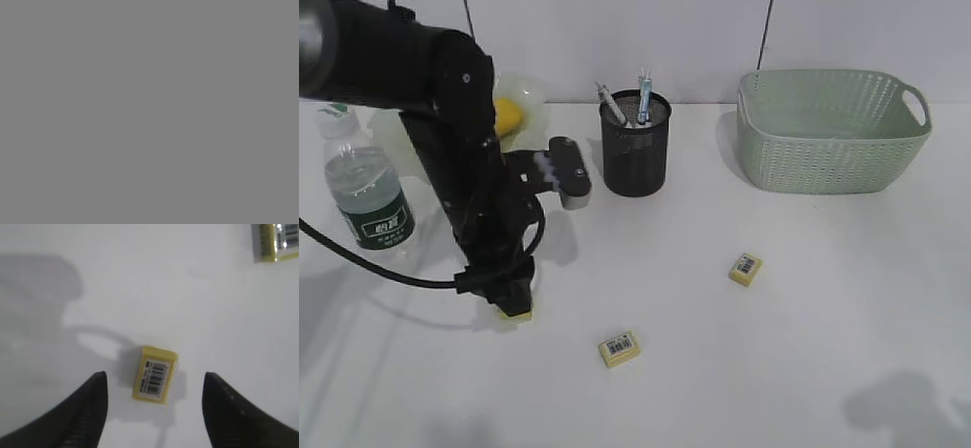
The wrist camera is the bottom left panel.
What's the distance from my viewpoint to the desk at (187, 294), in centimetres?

14.0 cm

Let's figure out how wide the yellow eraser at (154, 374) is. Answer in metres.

0.022 m

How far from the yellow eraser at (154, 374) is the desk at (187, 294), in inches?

2.1 in

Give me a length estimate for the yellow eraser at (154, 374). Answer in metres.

0.034 m

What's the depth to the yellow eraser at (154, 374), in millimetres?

140 mm

